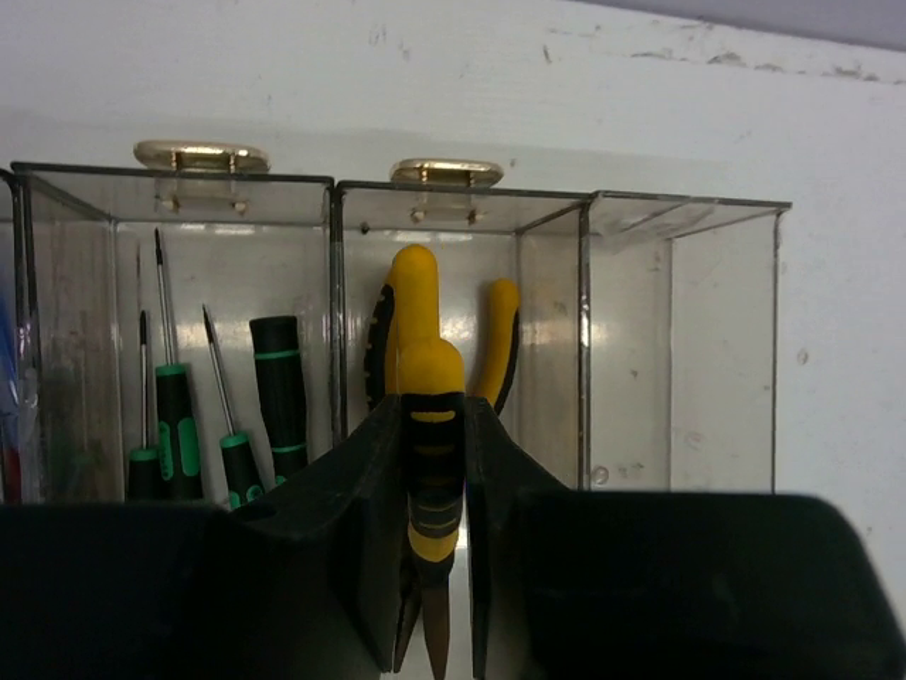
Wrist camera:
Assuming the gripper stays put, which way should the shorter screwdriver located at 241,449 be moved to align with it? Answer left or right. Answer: right
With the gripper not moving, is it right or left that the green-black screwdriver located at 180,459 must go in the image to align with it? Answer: right
